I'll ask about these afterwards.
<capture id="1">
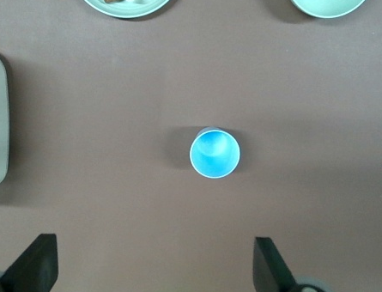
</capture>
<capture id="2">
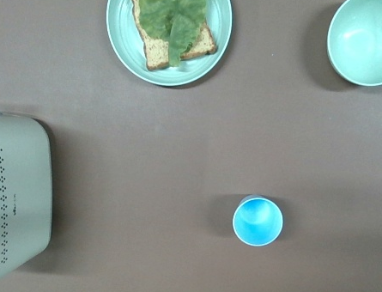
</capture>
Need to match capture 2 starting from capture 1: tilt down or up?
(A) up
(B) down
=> A
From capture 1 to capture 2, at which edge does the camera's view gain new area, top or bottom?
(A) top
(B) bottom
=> A
